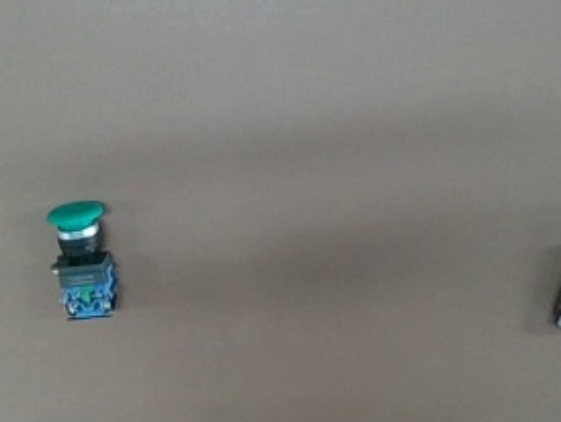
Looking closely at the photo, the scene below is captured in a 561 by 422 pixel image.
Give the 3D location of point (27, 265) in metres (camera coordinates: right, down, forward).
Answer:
(-0.183, 0.039, 0.566)

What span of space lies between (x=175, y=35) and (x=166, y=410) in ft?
0.908

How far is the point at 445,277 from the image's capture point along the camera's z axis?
57.5cm

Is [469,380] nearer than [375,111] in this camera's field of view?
No

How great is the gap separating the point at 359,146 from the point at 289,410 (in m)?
0.206

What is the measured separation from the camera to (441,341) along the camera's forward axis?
0.587 meters

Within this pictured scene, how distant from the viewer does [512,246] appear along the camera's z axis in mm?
571

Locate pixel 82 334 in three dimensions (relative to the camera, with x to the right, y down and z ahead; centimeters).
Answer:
(-14.6, 9.2, 58.0)

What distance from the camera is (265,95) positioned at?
0.540m

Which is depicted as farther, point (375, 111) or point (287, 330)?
point (287, 330)

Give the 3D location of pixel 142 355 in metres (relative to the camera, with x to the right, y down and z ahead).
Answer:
(-0.103, 0.107, 0.585)

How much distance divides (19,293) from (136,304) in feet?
0.281

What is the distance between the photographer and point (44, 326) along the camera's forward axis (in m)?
0.578

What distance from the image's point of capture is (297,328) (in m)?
0.582

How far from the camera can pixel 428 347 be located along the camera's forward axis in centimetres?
58.9

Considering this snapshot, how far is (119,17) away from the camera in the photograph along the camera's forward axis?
1.721 ft

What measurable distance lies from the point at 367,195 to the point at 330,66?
0.094 metres

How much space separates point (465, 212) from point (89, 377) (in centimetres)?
30.1

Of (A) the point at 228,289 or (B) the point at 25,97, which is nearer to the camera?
(B) the point at 25,97

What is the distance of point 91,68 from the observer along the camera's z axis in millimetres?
533

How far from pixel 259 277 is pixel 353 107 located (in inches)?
5.43
